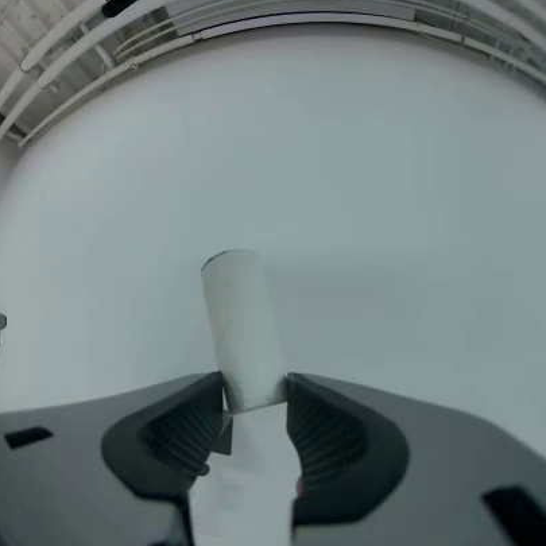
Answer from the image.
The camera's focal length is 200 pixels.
how wide the white tube at (250, 359) is? Report lengths in centimetres. Roughly is fine. 4cm
For this image, determine the depth of the white tube at (250, 359). Report lengths in centimetres. Roughly is fine. 11cm
